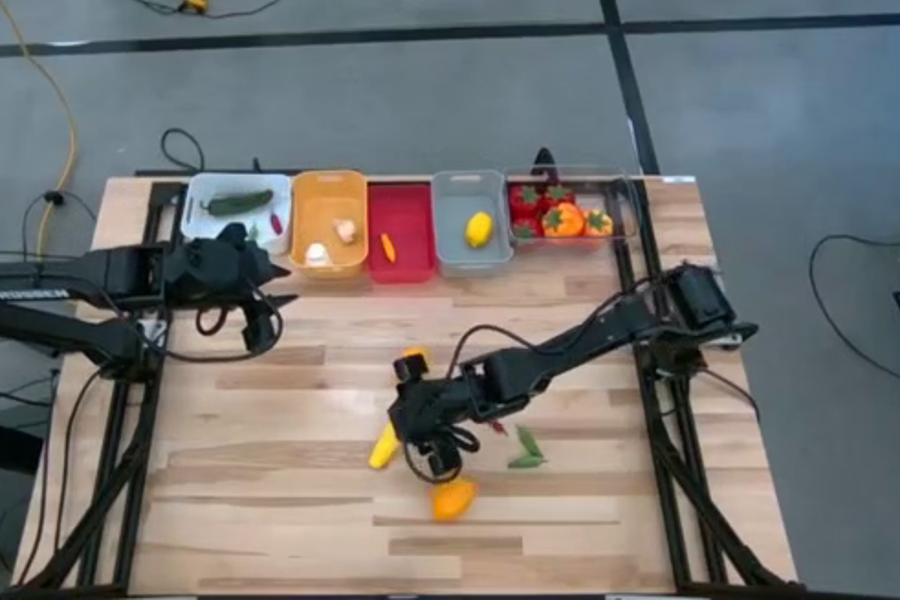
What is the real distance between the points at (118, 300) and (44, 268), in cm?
9.8
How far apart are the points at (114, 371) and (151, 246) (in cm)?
30.0
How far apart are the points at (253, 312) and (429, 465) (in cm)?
34.0
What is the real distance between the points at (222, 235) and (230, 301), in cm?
11.0
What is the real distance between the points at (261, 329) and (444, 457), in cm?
32.7
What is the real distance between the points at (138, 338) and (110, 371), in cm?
6.4
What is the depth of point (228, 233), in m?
0.840
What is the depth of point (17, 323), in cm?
79.7
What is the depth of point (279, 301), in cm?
84.8
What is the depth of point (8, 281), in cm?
68.6
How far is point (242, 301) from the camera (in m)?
0.813
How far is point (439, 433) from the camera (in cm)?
87.6
